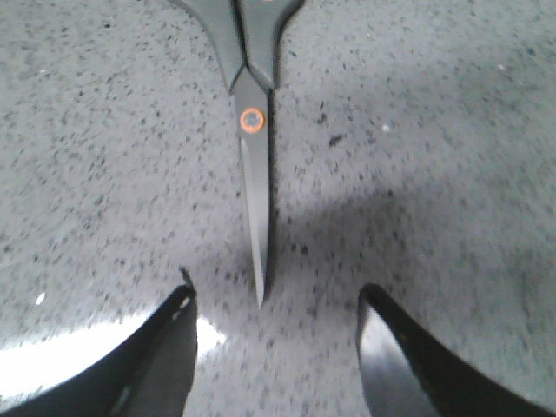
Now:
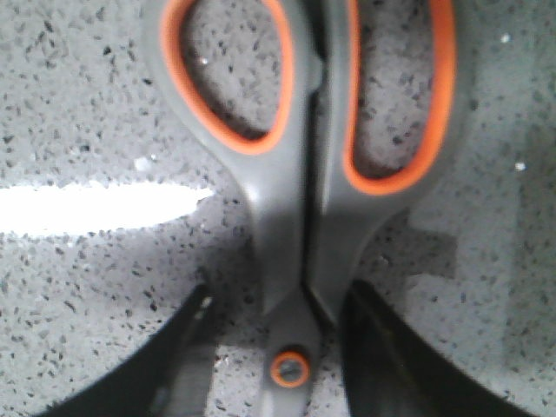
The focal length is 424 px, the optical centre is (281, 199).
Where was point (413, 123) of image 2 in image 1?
out of view
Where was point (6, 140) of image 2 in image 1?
[62, 28]
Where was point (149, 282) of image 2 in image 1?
[153, 97]
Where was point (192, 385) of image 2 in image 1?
on the gripper
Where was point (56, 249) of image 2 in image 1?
[95, 86]
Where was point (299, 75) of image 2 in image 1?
out of view
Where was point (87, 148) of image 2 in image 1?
[108, 24]
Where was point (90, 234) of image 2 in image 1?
[114, 73]
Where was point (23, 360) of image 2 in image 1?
[77, 166]
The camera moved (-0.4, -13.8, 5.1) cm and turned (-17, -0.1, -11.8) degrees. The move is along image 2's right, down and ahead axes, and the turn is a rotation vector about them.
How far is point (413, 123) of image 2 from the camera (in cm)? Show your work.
Same point in image 1: out of view, so can't triangulate
Estimated depth ≈ 11.1 cm
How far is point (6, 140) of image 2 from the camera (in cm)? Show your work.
Same point in image 1: (62, 28)
Lens distortion: small
With the camera's turn undone = (62, 28) rotated by (17, 0.1, 11.8) degrees = (79, -198)
Shift in y = -198 - 140 = -338 px
Pixels from centre = -198 - 199 = -397 px
Depth = (focal length × move down - pixels from centre × move ahead) / shift = (424 × (-13.8) - (-397) × 5.1) / (-338) = (-5851.2 - (-2024.7)) / (-338) = -3826.5 / (-338) = 11.3 cm
